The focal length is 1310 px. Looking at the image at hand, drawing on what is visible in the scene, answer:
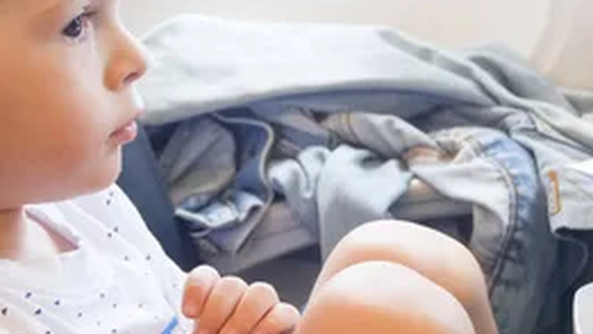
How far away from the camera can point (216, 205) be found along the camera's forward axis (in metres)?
1.22

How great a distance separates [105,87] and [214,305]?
0.16 meters

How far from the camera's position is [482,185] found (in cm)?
116

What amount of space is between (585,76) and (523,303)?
0.34 m

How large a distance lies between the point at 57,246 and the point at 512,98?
1.76ft

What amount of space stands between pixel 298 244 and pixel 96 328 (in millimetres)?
375

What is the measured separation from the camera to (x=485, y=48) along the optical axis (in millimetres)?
1357

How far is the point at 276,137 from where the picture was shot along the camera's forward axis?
4.22ft

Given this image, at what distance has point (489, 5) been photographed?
1.42 meters

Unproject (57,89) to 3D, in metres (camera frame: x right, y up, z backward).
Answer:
(-0.14, 0.05, -0.81)

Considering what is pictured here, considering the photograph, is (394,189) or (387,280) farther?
(394,189)

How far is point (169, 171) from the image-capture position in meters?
1.26

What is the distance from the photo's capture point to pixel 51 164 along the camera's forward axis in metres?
0.83

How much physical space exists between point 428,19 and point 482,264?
411mm

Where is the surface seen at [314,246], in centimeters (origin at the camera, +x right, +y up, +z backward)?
(2, -7, -124)

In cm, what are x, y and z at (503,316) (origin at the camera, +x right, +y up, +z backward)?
(18, -13, -113)

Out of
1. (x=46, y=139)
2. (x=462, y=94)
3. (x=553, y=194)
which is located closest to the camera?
(x=46, y=139)

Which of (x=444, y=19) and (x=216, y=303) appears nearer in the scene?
(x=216, y=303)

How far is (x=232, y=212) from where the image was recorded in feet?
3.96

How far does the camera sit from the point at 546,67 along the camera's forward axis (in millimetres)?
1385

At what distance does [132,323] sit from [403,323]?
0.65 feet

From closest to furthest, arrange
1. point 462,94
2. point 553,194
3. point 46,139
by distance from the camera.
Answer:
point 46,139 < point 553,194 < point 462,94

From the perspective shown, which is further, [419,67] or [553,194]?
[419,67]
